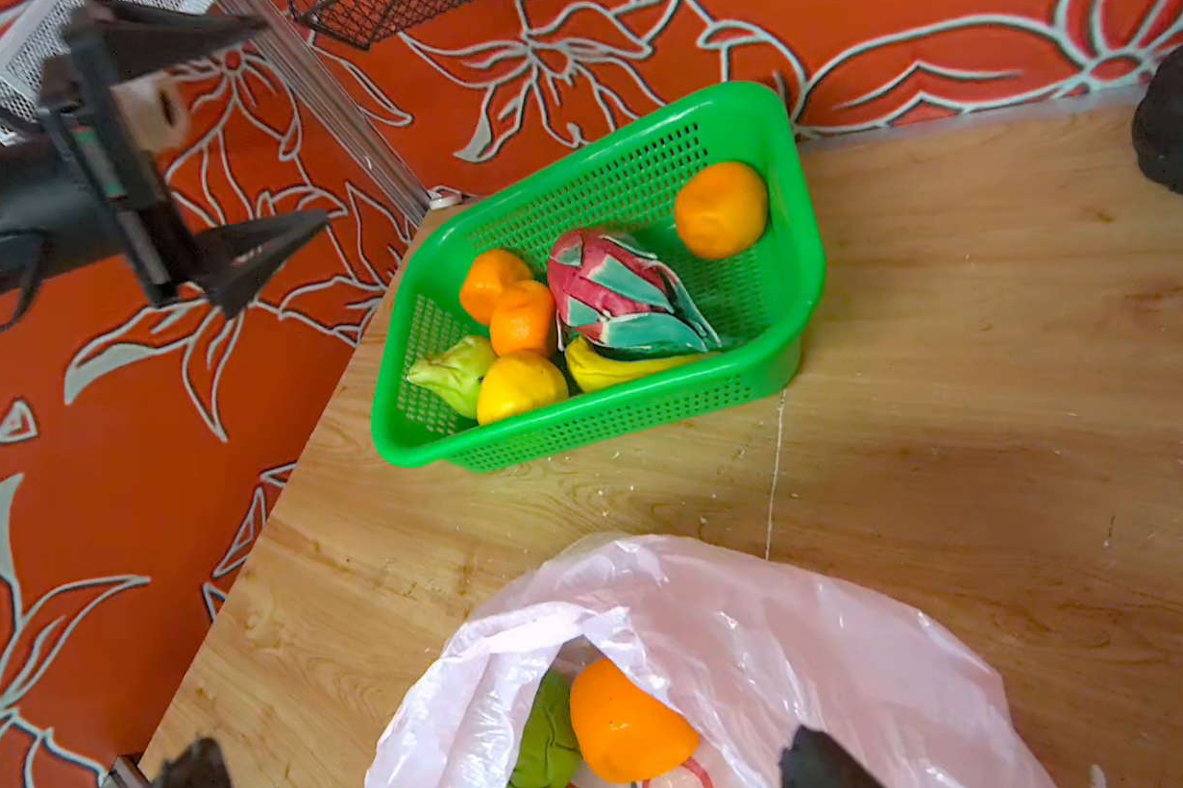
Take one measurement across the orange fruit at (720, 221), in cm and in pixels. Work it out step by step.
True size: about 7.3 cm
Opposite edges: (720, 163), (720, 258)
Size in the image = 258 - 163 = 95 px
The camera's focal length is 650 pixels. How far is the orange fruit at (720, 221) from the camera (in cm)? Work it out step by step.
Distance from the camera = focal length * true size / size in the image = 650 * 7.3 / 95 = 49.9 cm
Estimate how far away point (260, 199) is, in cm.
77.8
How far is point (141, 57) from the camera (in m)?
0.268
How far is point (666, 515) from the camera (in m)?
0.475
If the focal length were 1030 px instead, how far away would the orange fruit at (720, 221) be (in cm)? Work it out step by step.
Distance from the camera = focal length * true size / size in the image = 1030 * 7.3 / 95 = 79.1 cm
